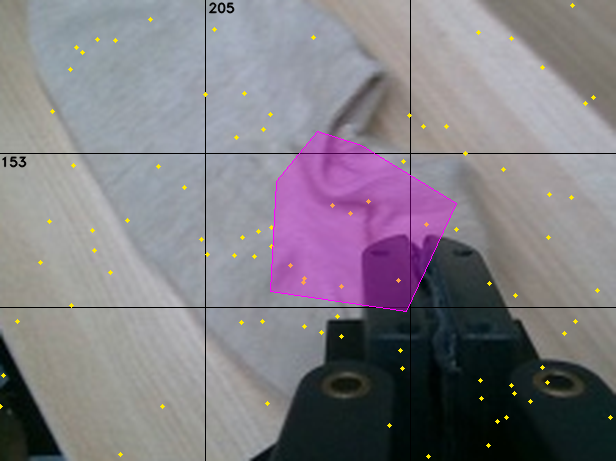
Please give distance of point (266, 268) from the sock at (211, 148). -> ~4.3 cm
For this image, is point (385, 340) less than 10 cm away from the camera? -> Yep
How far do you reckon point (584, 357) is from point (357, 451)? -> ~11.3 cm
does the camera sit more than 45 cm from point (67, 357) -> Nope
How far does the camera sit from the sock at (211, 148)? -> ~18.8 cm
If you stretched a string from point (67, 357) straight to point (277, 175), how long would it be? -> ~8.1 cm
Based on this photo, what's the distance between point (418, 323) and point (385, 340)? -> ~0.5 cm
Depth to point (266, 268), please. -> ~17.2 cm
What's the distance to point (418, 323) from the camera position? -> ~6.7 cm
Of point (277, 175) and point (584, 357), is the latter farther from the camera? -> Nope
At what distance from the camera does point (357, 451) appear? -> ~5.2 cm
